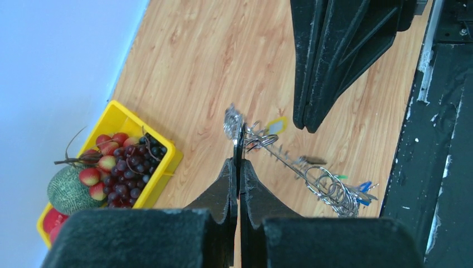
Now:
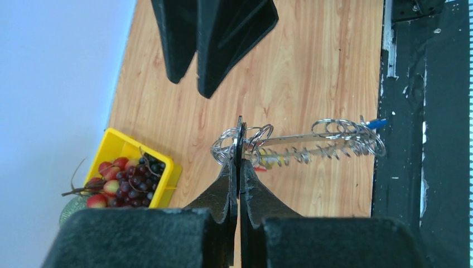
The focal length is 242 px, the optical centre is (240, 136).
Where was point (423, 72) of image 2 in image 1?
[457, 103]
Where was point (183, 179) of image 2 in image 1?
[182, 167]
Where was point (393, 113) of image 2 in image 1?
[416, 140]
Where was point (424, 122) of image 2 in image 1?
[449, 156]
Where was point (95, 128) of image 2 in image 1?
[98, 97]
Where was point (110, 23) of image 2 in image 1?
out of view
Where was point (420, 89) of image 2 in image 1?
[451, 120]
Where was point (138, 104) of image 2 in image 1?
[147, 80]
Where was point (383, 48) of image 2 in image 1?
[418, 69]
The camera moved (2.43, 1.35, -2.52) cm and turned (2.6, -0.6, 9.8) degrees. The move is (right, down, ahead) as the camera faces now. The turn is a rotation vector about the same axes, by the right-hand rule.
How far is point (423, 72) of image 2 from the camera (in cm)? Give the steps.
Same point in image 1: (457, 103)
Lens distortion: small
With the camera's turn undone = (457, 103) rotated by (-2.6, 0.6, -9.8) degrees = (452, 77)
Parallax in x = 452 - 423 = 29 px
Pixels from centre = 452 - 240 = 212 px
Depth = (focal length * move right - pixels from centre * move ahead) / parallax = (242 * 2.43 - 212 * (-2.52)) / 29 = (588.06 - (-534.24)) / 29 = 1122.3 / 29 = 38.7 cm
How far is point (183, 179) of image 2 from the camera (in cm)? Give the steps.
Same point in image 1: (182, 167)
Lens distortion: small
With the camera's turn undone = (182, 167) rotated by (-2.6, 0.6, -9.8) degrees = (191, 187)
Parallax in x = 191 - 183 = 8 px, too small to triangulate
Depth by eye: about 55.7 cm
